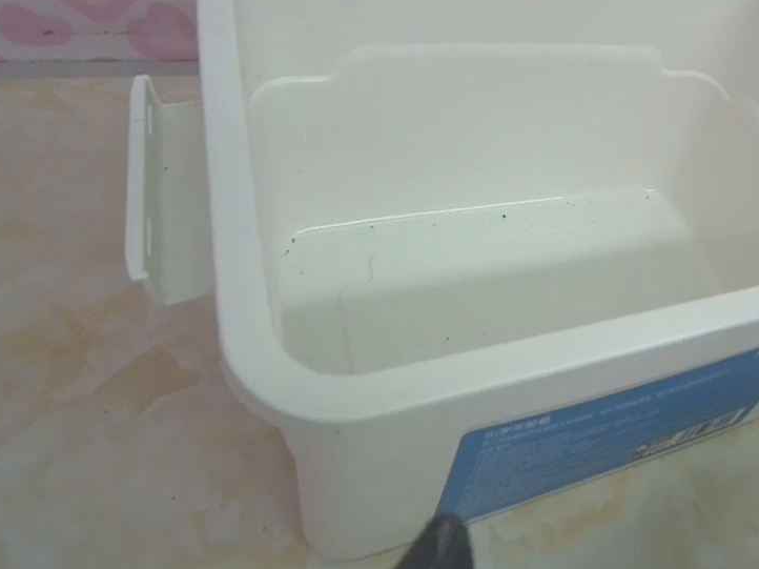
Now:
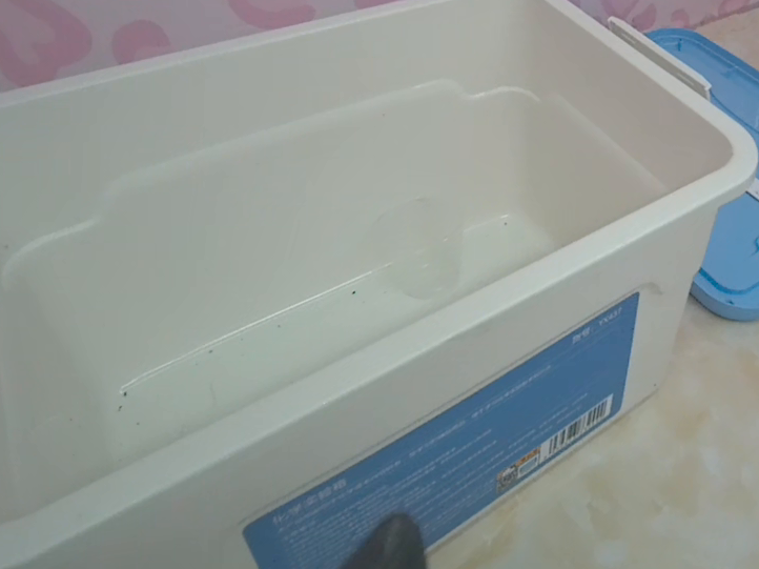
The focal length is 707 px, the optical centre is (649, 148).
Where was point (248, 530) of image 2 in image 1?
[467, 436]
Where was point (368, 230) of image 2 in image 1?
[536, 163]
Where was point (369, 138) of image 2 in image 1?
[572, 80]
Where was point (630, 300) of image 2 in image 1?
out of view
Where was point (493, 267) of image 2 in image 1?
[633, 237]
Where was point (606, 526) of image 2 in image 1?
[706, 528]
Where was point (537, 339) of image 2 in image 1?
[739, 345]
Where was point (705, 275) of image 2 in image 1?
out of view
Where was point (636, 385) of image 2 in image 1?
out of view
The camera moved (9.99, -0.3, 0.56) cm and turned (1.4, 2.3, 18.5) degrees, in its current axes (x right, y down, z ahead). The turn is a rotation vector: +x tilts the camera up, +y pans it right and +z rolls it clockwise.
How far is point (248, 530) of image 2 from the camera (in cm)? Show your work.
Match in image 1: (467, 436)
Lens distortion: small, but non-square pixels can throw off triangulation
Depth by eye ≈ 24.6 cm
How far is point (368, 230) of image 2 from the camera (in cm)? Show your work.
Match in image 1: (536, 163)
Lens distortion: small
Corrected for the turn = (536, 163) rotated by (-1.4, -2.3, -18.5) degrees = (520, 220)
Disparity in x = 520 - 368 = 152 px
Pixels from centre = 520 - 649 = -129 px
Depth = (focal length × move right - pixels from centre × move ahead) / disparity = (707 × 9.99 - (-129) × 0.56) / 152 = (7062.93 - (-72.24)) / 152 = 7135.17 / 152 = 46.9 cm
